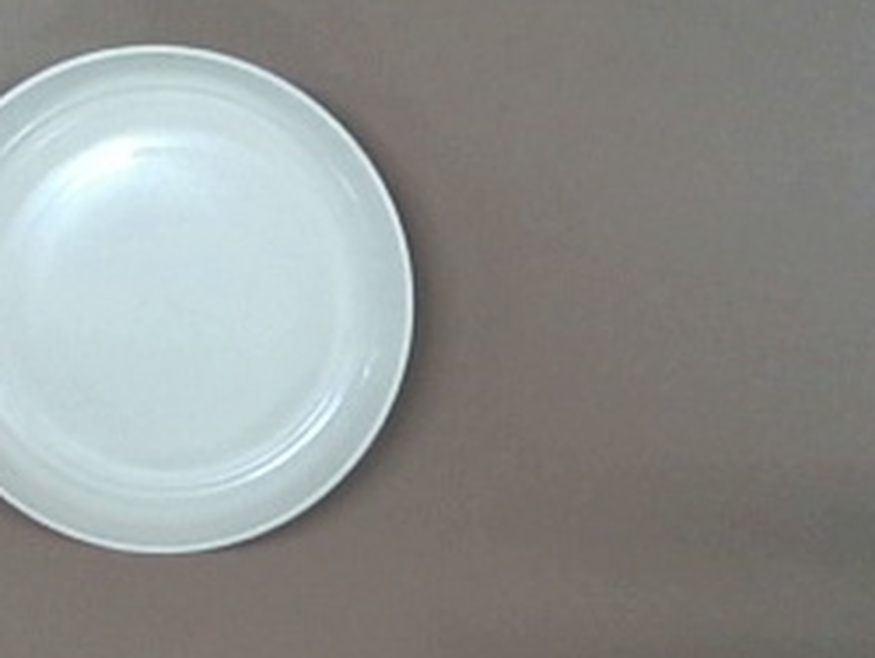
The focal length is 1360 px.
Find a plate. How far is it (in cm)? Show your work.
Pixel: (159, 271)
Endpoints: (159, 47), (159, 551)
Size in pixels = 551 - 47 = 504 px
Actual size ~ 19.9 cm
Depth = focal length * actual size / size in pixels = 1360 * 19.9 / 504 = 53.7 cm
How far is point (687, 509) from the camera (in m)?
0.55
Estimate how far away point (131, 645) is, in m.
0.57
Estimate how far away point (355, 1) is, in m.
0.53
